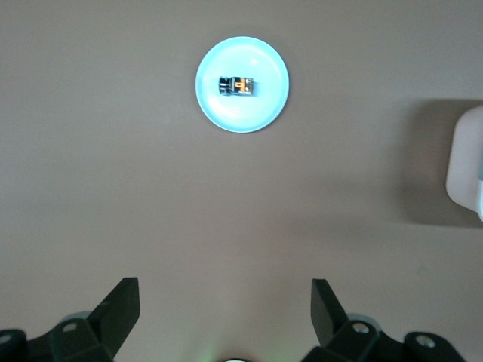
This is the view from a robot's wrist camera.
Input: Not the length, the width: how wide is the blue plate at column 245, row 56?
Output: 18.7 cm
Input: Please tell me the depth of the blue plate at column 245, row 56 as seen from the camera.
Output: 58.3 cm
